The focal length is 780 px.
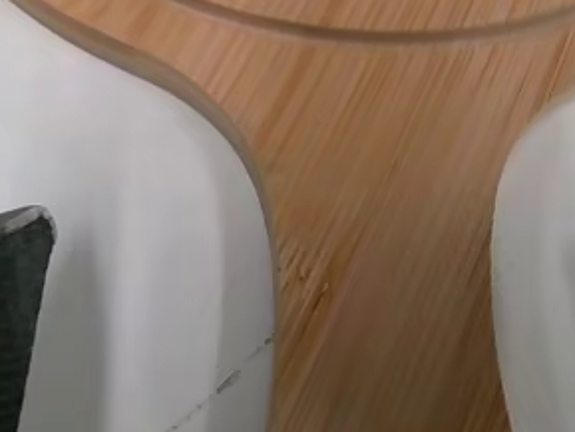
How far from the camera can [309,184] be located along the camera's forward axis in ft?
0.38

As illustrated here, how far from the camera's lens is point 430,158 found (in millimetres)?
118

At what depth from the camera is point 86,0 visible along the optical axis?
12.2cm

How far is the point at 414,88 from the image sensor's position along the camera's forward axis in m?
0.12

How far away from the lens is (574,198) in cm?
12.3

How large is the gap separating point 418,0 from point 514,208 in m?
0.04

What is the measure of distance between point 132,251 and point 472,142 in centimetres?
5.4

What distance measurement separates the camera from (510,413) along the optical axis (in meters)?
0.11

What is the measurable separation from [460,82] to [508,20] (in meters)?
0.01

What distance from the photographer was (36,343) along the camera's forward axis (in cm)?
11.3

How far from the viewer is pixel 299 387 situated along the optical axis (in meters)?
0.11

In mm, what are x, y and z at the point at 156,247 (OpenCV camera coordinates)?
(-20, 5, 117)

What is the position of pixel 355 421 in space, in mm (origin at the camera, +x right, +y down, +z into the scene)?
(9, 27, 107)

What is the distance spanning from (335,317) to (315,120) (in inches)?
1.18

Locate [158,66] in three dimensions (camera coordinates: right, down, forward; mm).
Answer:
(-20, -24, 122)

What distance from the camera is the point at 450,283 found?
11.3cm

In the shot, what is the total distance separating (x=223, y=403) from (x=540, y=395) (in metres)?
0.04

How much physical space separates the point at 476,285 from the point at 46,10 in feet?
0.26
